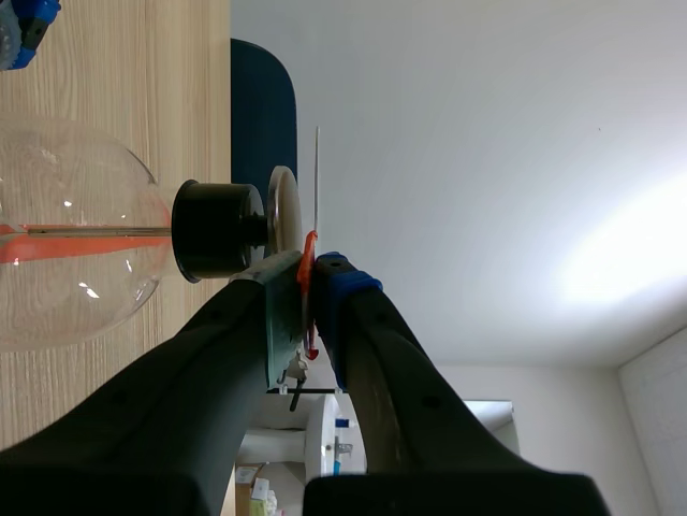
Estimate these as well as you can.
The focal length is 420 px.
Relative to the camera, point <623, 278> sits at a depth of 1.75 metres.
Relative to the camera, point <523, 125> sits at a depth of 1.17 metres.
Relative to the camera, point <458, 294> sits at a depth of 1.92 metres.
Relative to the camera, point <598, 367> sits at a depth of 2.57 metres.
Relative to the camera, point <321, 90> sits at a depth of 1.11 metres.
Relative to the camera, point <466, 238> sits at a depth of 1.58 metres.
